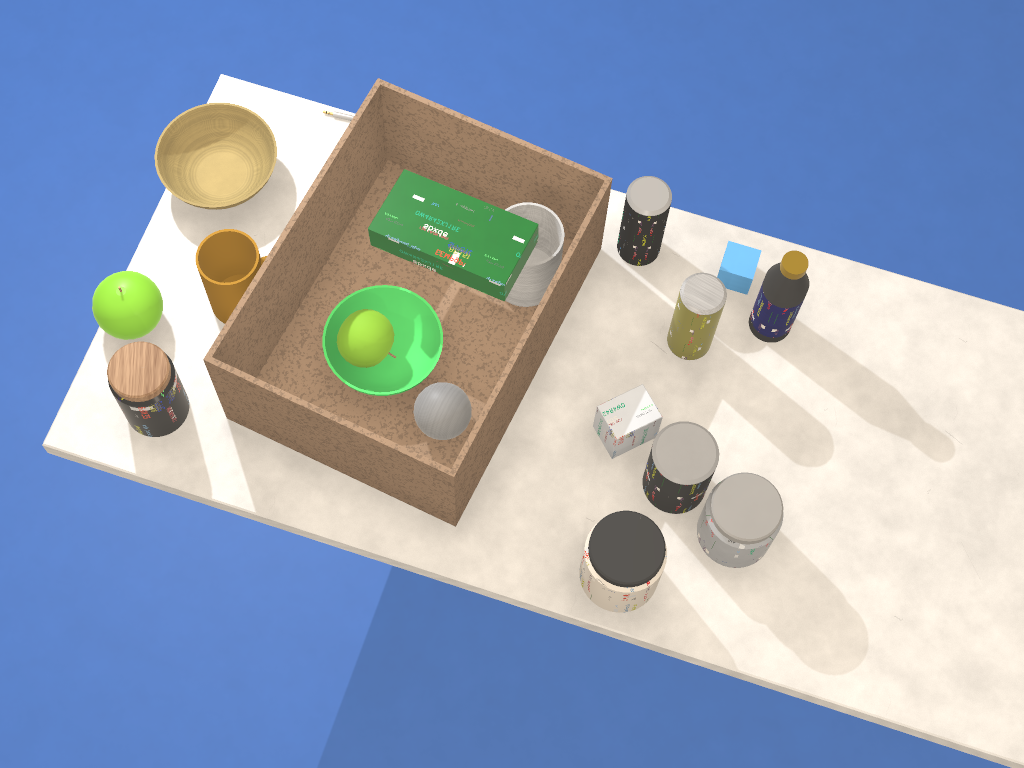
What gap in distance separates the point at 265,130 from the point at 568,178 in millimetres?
400

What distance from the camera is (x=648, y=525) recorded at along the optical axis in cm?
163.6

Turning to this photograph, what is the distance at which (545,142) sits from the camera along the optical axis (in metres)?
2.85

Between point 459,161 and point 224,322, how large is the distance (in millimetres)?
343

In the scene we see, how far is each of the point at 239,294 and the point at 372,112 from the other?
0.867 ft

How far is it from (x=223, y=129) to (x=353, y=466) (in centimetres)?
49.4

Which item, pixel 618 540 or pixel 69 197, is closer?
pixel 618 540

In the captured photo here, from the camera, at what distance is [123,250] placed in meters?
2.74

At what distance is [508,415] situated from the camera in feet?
5.78

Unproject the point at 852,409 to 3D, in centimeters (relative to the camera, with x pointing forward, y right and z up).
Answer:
(181.4, 40.4, -3.0)

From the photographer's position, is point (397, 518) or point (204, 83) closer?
point (397, 518)

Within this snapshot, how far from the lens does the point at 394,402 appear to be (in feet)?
5.91

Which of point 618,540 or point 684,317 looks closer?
point 618,540

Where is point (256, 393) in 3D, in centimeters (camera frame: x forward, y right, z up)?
(165.2, -27.6, -1.0)

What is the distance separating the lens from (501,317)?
72.71 inches

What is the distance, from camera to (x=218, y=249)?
1.79 m

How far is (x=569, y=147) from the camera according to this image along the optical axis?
2.85 meters
